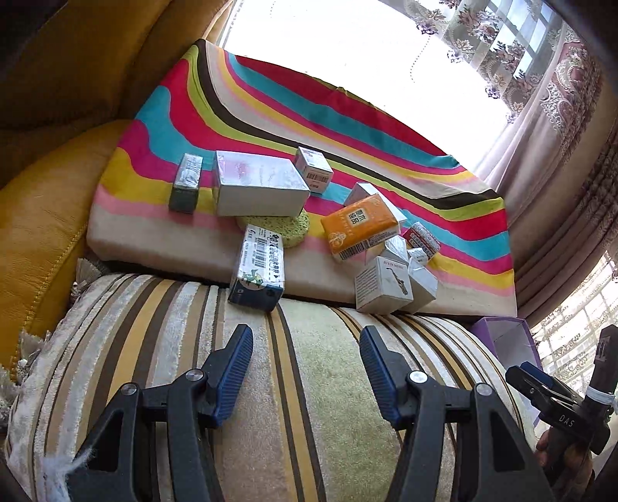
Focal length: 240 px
How much greater is the camera distance to point (219, 145) than to point (360, 413)? Answer in millimeters. No need to be exact. Digits only.
Answer: 209
Give the depth of the green sponge located at (297, 228) relative to the camera. Answer in millimeters. No need to be exact. Digits only.
Answer: 232
Tell me the distance from the camera to point (336, 430). Answer in millimeters. No need to be exact. Digits only.
Answer: 98
From this vantage point, how far off is point (375, 264)? Answer in millimeters. No need to be exact. Digits only.
Answer: 207
how about point (400, 409), is it farther than 100 millimetres from the camera
(Y/N)
Answer: N
How far off is point (382, 85) from whoever took this picture? Answer in millimeters. No need to be exact. Digits only.
Answer: 542
